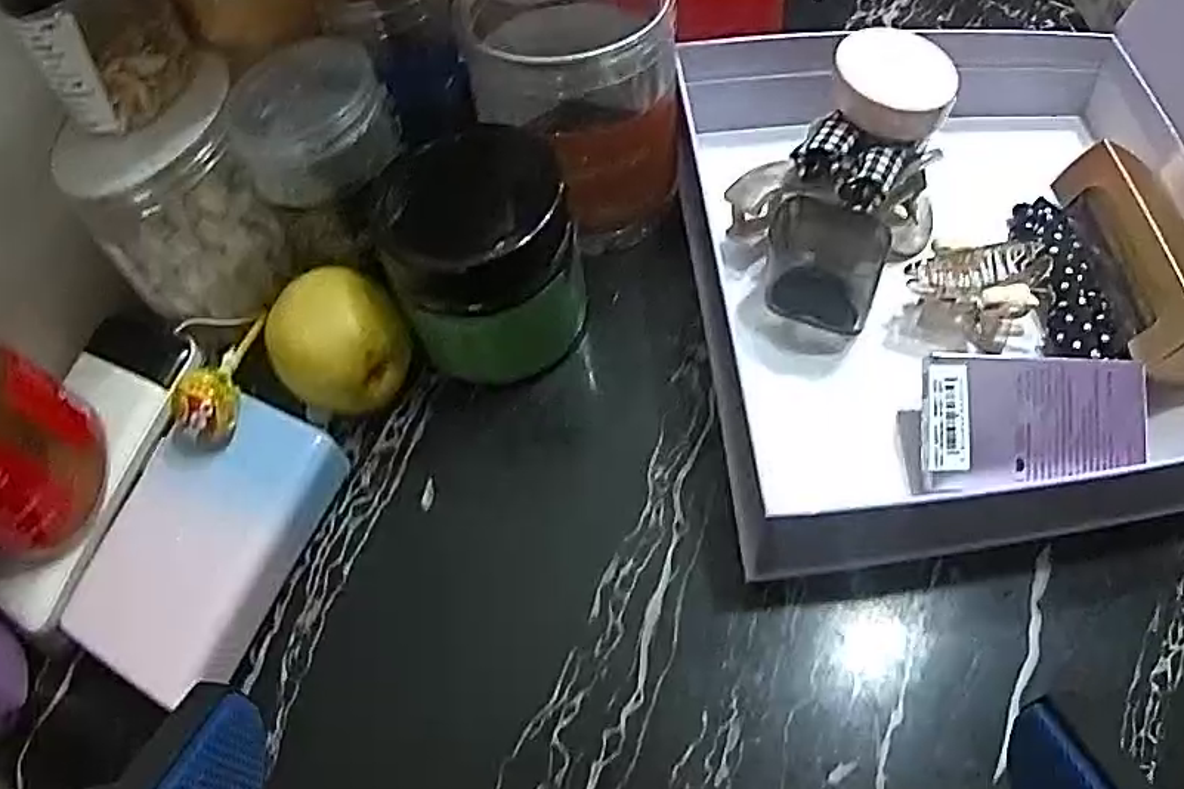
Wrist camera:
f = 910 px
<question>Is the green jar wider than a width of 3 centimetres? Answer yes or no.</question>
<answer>yes</answer>
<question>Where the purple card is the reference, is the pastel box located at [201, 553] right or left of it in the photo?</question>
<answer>left</answer>
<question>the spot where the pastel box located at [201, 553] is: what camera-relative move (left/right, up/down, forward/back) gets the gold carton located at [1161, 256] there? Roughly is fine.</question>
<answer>left by 36 centimetres, down by 11 centimetres, back by 0 centimetres</answer>
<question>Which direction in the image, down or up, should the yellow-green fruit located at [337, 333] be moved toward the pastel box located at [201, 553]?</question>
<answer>down</answer>
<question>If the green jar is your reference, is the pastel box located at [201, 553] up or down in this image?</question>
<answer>down</answer>
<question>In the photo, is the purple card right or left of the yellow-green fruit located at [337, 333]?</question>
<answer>right</answer>
